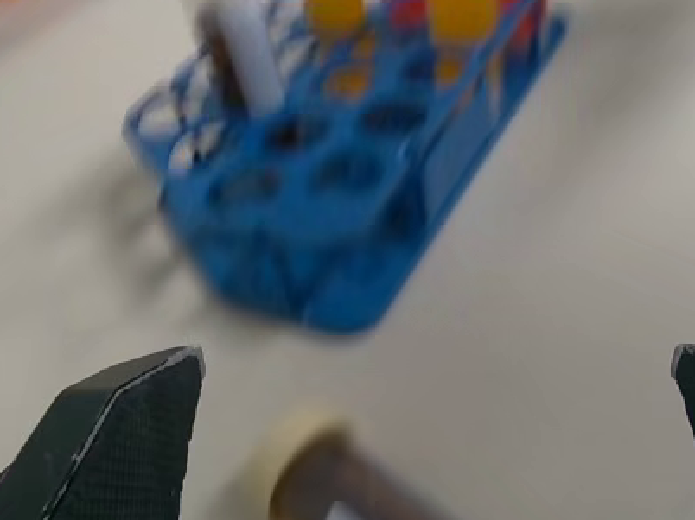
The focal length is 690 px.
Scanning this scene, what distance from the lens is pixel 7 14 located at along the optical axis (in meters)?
0.54

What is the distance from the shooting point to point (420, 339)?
0.23m

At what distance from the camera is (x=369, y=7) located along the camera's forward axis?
0.33 metres

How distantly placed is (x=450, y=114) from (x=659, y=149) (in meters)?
0.10

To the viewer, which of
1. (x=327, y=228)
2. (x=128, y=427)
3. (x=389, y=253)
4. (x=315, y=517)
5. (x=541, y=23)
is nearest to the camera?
(x=128, y=427)

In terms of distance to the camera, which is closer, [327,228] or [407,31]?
[327,228]

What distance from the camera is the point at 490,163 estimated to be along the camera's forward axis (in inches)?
11.77

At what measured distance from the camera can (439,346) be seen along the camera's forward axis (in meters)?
0.23

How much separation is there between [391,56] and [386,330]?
121 millimetres

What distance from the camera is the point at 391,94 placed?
10.45 inches

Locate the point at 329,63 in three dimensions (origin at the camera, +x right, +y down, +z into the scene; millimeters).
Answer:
(-7, -84, 299)

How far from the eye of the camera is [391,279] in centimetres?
25.0

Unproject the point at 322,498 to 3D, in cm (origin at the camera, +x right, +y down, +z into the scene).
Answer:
(-0.6, 6.0, 16.8)

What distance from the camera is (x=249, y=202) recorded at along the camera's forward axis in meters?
0.24

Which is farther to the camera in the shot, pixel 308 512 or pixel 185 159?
pixel 185 159

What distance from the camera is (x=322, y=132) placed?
0.869 feet

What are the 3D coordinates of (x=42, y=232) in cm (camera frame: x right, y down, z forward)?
(-14.1, -1.3, 32.1)

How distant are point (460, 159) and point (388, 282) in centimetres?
6.5

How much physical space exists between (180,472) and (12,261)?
0.826 feet

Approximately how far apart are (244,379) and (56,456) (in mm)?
171

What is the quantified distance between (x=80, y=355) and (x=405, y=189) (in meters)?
0.14

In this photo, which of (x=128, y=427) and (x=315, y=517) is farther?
(x=315, y=517)

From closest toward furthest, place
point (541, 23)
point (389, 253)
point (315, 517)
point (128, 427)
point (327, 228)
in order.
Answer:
point (128, 427) → point (315, 517) → point (327, 228) → point (389, 253) → point (541, 23)
